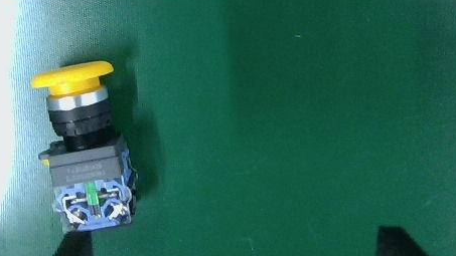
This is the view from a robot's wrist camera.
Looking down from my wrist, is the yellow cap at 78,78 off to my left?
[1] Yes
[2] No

1

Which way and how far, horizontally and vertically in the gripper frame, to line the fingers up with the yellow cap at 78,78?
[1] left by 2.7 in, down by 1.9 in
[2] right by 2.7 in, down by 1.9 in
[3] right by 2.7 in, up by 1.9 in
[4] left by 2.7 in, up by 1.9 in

4

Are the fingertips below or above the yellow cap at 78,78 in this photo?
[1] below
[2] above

1

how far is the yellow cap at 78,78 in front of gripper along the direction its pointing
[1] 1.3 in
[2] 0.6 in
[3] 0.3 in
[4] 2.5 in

4

